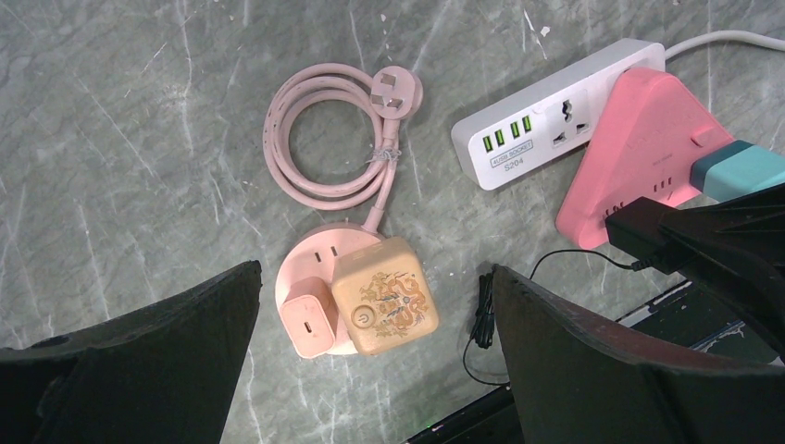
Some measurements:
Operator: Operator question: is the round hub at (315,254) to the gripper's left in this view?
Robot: Yes
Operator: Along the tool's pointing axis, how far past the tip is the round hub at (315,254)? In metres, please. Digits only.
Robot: 0.088
